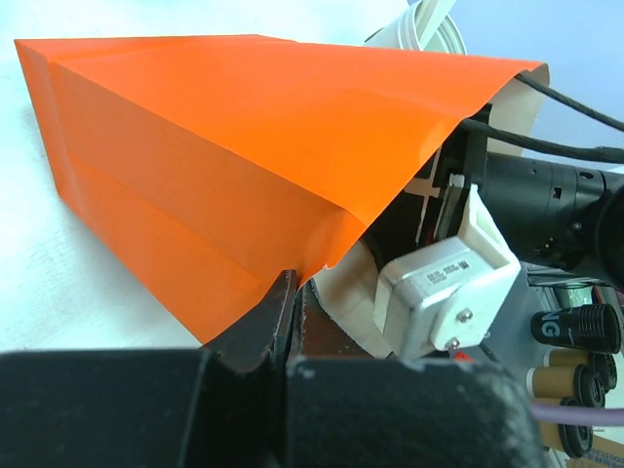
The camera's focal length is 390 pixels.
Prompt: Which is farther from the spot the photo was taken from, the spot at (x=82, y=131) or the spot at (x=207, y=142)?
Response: The spot at (x=82, y=131).

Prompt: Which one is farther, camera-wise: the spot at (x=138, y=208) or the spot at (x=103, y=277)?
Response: The spot at (x=103, y=277).

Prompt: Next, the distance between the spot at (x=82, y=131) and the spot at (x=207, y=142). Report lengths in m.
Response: 0.114 m.

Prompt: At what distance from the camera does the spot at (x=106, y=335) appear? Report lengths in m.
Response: 0.308 m.

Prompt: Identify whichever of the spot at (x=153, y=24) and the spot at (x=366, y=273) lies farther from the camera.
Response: The spot at (x=153, y=24).

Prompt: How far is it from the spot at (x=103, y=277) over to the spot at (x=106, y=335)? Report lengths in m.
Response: 0.047 m.

